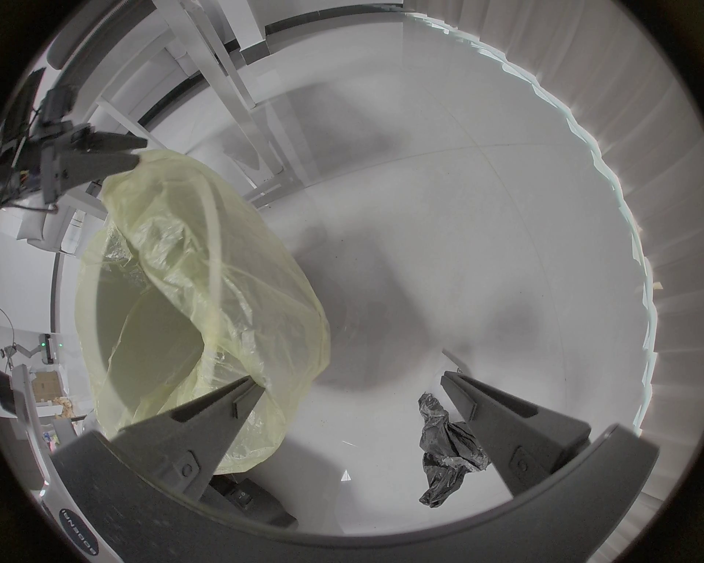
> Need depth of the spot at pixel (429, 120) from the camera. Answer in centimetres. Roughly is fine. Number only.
36
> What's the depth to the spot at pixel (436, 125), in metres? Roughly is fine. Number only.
0.36
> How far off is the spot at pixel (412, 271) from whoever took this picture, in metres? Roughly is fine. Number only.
0.31
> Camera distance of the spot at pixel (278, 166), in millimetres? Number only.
357
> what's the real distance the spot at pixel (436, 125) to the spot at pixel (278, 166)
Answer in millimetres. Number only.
385
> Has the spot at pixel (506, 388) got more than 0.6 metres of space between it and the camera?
no
